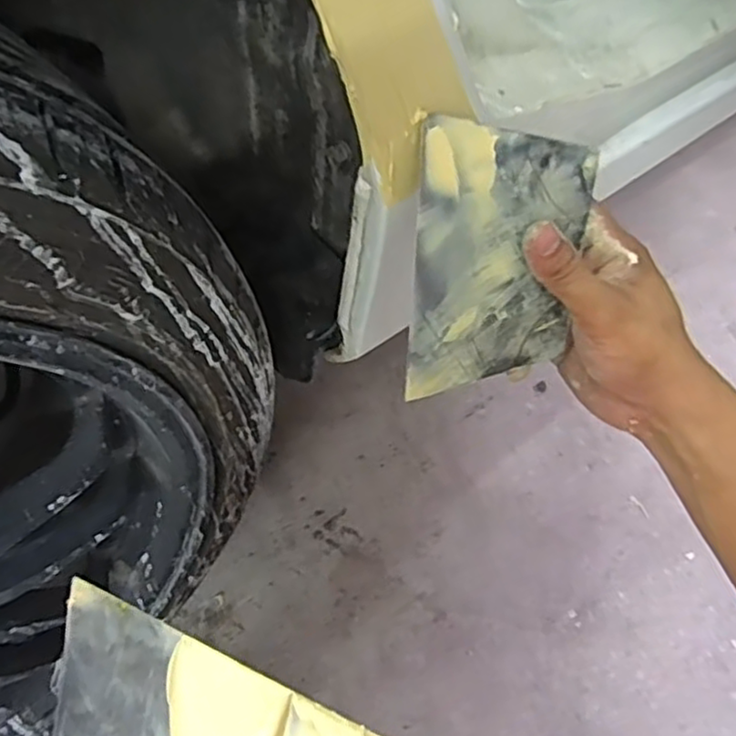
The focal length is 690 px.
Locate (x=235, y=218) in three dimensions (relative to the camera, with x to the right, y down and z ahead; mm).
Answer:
(-106, -118, 547)

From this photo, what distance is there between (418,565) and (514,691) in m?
0.145

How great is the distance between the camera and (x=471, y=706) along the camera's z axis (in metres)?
0.625

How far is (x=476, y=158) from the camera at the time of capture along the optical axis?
0.347 metres

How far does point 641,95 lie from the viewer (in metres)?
0.578

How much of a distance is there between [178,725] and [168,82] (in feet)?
1.367

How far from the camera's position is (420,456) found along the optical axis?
775 millimetres

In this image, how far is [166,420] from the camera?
35.7 cm

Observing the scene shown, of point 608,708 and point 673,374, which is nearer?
point 673,374

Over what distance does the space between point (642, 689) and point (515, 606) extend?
132 mm

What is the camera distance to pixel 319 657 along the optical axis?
0.625 metres

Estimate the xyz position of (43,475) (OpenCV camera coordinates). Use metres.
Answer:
(-0.170, 0.057, 0.343)

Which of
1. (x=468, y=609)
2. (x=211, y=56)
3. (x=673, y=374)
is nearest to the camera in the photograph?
(x=673, y=374)

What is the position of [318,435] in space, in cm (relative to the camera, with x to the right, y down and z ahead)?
(-5.8, 7.8, 77.1)

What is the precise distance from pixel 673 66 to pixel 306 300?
353 millimetres

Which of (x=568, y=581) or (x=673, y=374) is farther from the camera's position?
(x=568, y=581)

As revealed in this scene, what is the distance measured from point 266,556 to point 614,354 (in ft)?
1.426

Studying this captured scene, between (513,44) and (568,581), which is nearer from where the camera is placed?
(513,44)

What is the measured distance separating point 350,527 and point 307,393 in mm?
176

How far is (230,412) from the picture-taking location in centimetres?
38.6

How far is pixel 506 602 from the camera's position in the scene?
69.1cm

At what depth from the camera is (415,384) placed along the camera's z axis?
383mm

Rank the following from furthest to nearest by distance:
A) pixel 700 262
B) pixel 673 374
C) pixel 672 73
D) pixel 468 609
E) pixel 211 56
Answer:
pixel 700 262, pixel 468 609, pixel 672 73, pixel 211 56, pixel 673 374
